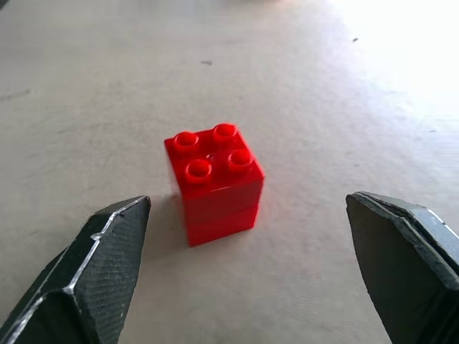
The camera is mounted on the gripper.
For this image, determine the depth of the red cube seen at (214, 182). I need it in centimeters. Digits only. 10.0
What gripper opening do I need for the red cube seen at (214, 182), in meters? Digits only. 0.031
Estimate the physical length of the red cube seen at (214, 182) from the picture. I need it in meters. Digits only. 0.046
